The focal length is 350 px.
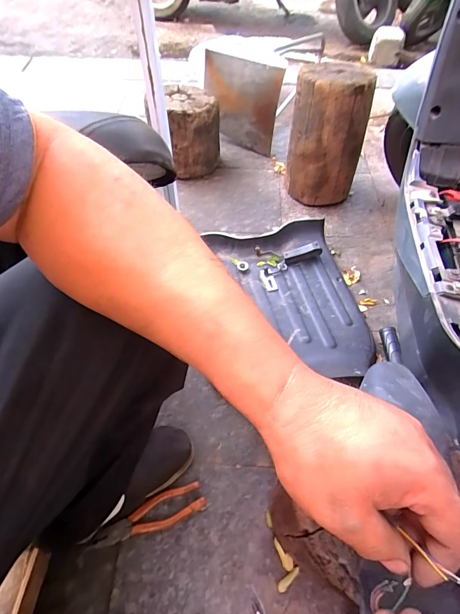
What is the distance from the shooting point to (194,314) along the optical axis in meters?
0.223

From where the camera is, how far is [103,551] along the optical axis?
568mm

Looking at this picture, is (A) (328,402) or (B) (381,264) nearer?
(A) (328,402)

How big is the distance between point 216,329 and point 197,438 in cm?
50.8

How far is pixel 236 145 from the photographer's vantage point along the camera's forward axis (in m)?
1.258

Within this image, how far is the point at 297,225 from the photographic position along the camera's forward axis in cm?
91.7

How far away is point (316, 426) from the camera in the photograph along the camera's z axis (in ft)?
0.663

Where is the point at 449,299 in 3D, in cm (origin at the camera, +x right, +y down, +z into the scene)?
(28.3, -1.0, 45.2)

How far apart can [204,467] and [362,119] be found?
90.9cm

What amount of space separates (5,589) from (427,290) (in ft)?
2.482

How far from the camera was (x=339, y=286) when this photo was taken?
2.814 ft

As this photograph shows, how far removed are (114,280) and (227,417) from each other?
51.7cm

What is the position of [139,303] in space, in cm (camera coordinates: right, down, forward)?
(-5.9, -0.2, 23.0)

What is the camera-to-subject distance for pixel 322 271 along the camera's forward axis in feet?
2.881

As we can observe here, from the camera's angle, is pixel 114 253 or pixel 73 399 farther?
pixel 73 399

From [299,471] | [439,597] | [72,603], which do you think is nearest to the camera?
[299,471]

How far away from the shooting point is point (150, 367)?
32.3 centimetres

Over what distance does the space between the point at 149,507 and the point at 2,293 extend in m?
0.451

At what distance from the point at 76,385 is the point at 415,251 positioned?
1.652 feet

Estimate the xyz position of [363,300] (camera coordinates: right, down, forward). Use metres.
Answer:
(0.329, -0.015, 0.866)

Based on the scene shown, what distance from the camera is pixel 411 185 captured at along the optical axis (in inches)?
24.58

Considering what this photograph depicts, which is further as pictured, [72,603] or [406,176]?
[406,176]

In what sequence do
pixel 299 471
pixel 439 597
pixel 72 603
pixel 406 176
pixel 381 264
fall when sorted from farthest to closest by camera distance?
pixel 381 264 > pixel 406 176 > pixel 72 603 > pixel 439 597 > pixel 299 471
